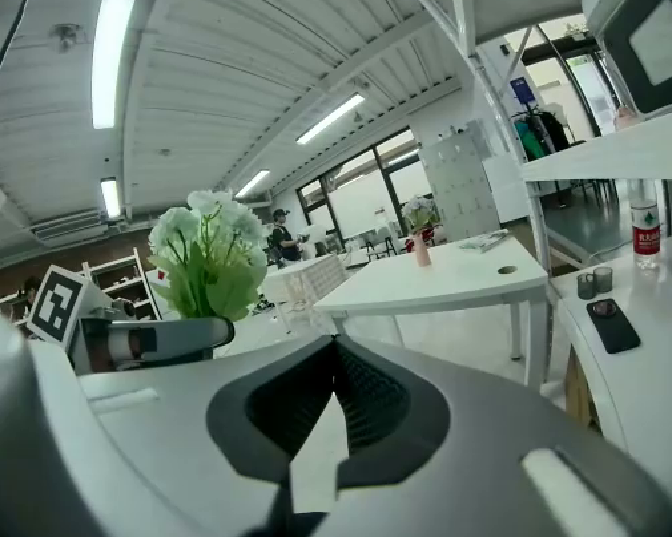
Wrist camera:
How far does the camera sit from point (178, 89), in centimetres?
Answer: 125.9 centimetres
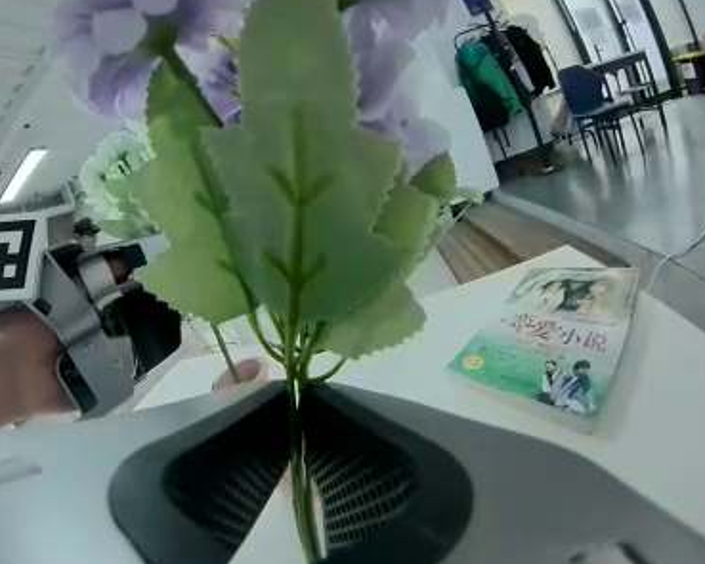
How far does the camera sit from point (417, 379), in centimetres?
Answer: 34.1 centimetres
